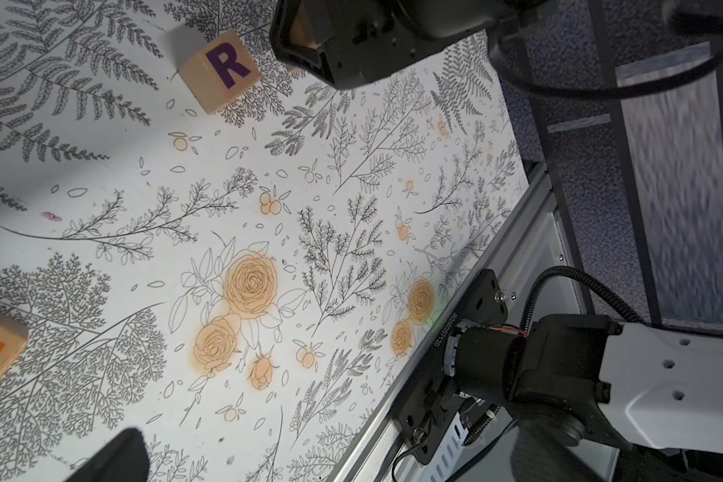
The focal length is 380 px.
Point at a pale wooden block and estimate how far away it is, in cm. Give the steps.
Location: (221, 71)
Edge pixels: (191, 91), (248, 52)
Size in the image = sqrt((248 - 191)^2 + (91 - 52)^2) = 69 px
Real size: about 3.9 cm
Distance = focal length * real size / size in the image = 380 * 3.9 / 69 = 21.5 cm
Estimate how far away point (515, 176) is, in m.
0.488
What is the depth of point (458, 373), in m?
0.361
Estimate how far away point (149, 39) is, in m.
0.213
